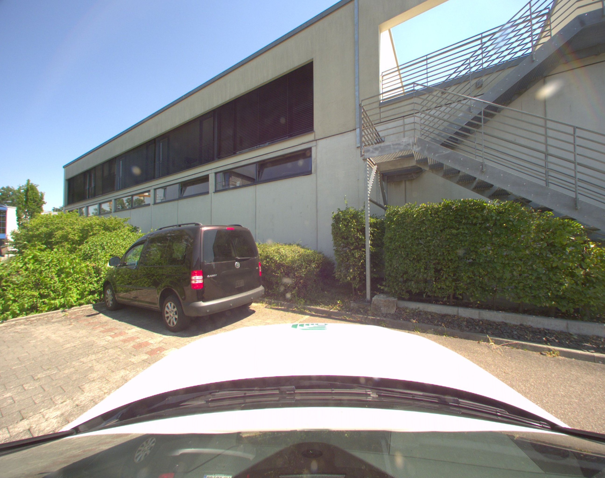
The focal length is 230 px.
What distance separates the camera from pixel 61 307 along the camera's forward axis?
5311 mm

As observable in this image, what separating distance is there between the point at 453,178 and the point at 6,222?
56200mm

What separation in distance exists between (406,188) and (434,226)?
2.76 metres

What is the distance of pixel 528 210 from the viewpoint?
12.9 feet

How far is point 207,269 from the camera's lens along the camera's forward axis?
381 centimetres

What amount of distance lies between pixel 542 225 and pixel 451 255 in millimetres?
1233

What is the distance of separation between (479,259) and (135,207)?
18206 mm

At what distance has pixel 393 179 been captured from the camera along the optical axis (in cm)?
664

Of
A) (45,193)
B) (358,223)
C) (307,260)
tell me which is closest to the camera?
(358,223)

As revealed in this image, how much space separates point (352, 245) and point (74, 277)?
689cm

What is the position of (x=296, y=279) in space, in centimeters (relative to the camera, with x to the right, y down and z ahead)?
(-24, 97, 534)

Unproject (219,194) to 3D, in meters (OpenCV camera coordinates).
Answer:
(-4.11, -1.99, 10.65)

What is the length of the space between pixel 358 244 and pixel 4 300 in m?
7.63

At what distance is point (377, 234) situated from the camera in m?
5.88

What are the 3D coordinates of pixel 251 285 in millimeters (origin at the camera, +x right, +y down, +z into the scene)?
(-1043, 906, 4317)

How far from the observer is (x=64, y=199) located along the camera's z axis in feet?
74.6

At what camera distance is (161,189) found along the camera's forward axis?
13.7m

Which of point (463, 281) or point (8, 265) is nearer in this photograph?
point (463, 281)

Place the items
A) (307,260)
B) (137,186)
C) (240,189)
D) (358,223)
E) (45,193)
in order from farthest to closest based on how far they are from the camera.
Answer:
(45,193) → (137,186) → (240,189) → (307,260) → (358,223)

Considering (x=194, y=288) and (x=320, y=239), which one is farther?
(x=320, y=239)

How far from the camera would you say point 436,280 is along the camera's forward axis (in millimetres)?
4286

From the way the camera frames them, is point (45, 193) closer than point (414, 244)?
No

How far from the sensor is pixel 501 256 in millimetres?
3633
